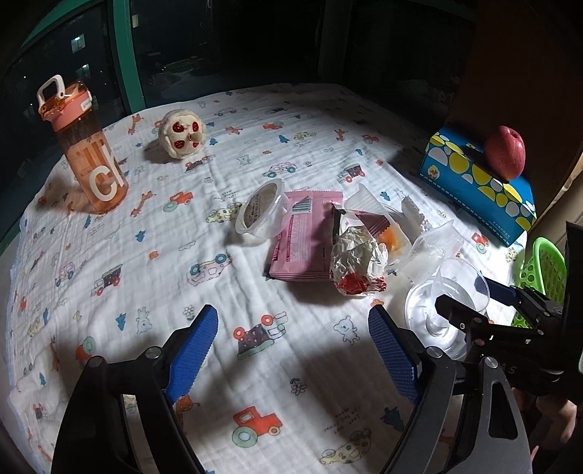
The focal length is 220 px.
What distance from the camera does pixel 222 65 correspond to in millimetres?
416

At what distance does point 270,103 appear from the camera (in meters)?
0.48

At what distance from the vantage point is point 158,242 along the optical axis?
239mm

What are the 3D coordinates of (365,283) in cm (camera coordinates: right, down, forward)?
(6.0, 2.9, 17.3)

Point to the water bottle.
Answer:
(86, 145)

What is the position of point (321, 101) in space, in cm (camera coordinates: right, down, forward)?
(8.4, -39.8, 51.2)

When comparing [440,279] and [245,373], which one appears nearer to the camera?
[245,373]

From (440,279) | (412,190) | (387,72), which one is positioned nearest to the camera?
(440,279)

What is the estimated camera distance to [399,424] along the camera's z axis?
13.6 centimetres

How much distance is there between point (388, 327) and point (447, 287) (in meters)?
0.17

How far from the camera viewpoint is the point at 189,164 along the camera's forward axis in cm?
32.7

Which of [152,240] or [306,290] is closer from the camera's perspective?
[306,290]

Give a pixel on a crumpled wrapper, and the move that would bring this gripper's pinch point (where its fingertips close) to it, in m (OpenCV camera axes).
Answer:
[359,260], offset (0.054, -0.025, 0.040)

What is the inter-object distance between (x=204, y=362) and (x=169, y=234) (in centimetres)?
15.8

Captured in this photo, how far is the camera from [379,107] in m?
0.53

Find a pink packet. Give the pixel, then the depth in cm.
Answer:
(304,236), 22.4 cm

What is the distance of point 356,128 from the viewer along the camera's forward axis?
423 mm

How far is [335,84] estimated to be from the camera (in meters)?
0.59

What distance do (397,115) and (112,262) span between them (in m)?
0.73

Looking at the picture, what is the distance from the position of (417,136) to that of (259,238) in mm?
479

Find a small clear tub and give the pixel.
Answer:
(261, 213)
